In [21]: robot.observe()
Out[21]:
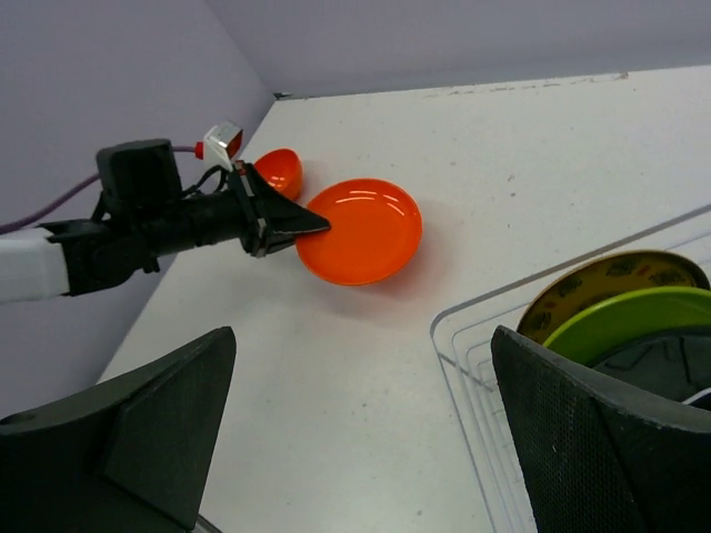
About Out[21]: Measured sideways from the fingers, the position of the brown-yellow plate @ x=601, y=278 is 18 cm to the right.
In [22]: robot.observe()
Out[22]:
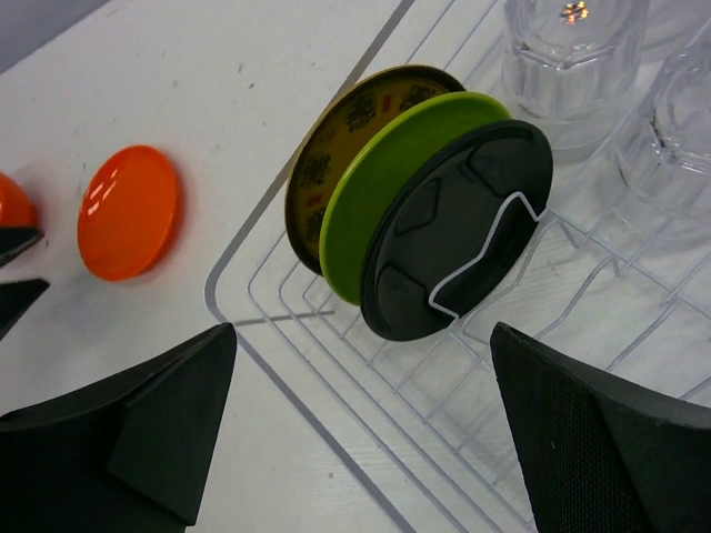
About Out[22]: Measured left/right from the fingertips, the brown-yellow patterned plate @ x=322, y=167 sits 2 cm to the left.
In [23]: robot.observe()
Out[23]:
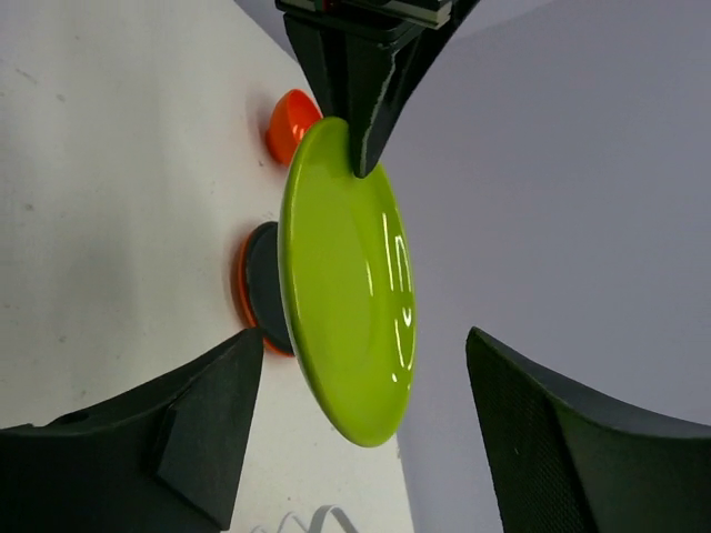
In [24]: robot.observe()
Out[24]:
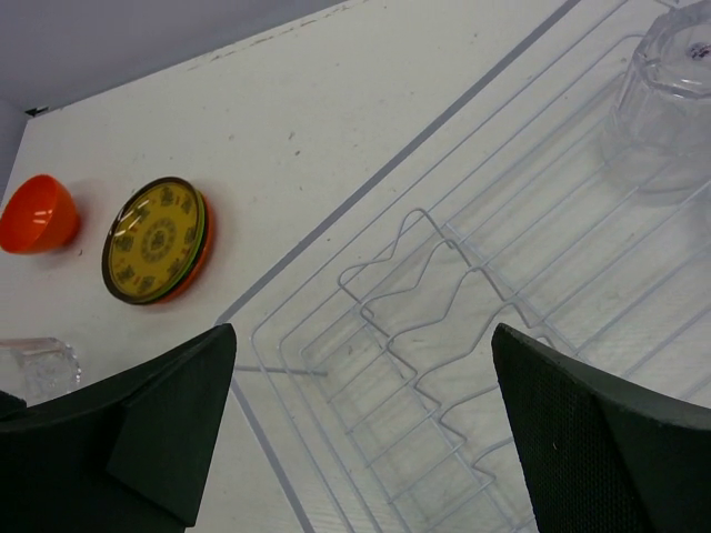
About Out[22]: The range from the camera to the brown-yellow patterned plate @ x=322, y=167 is 26 cm.
